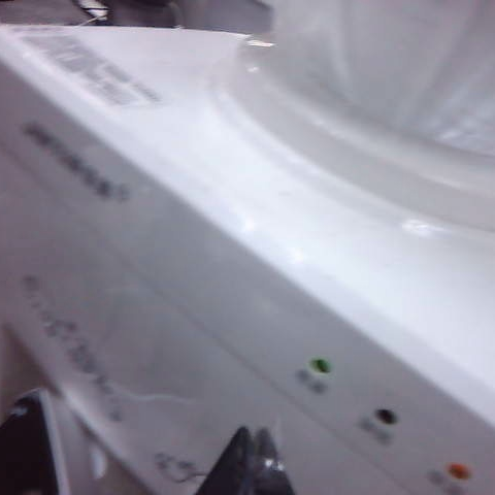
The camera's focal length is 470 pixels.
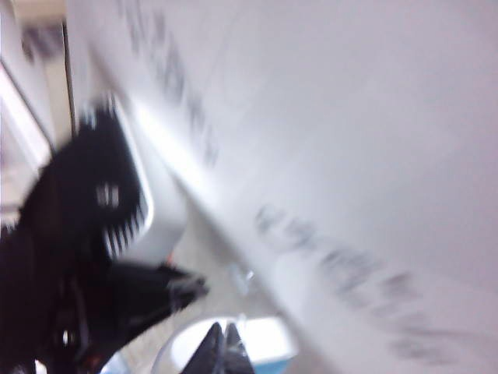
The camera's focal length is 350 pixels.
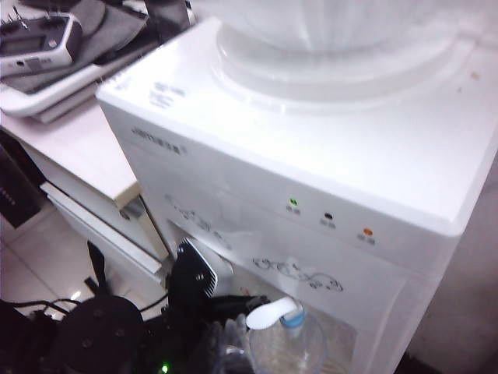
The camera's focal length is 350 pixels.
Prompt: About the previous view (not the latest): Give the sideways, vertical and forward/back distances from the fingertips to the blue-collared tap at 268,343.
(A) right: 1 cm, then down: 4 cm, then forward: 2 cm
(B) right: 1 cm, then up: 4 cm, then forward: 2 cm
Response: A

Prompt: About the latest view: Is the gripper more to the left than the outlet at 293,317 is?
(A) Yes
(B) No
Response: A

